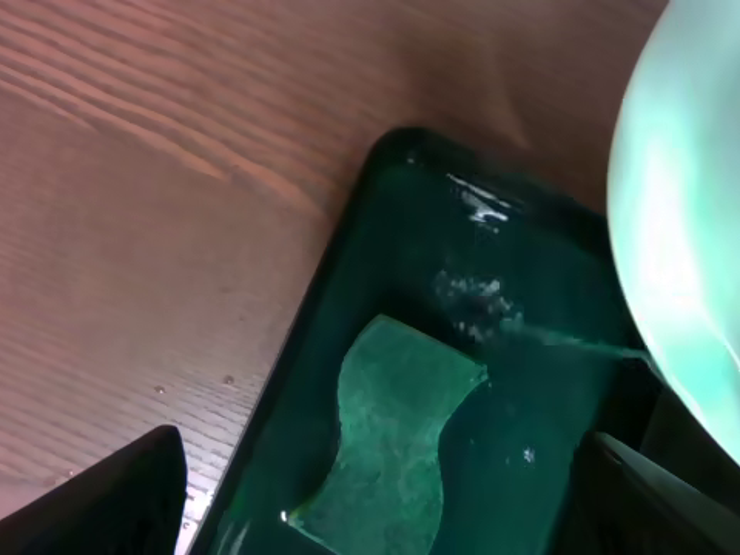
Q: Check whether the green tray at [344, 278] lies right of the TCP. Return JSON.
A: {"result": false}
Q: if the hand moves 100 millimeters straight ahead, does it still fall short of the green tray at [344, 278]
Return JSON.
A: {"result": true}
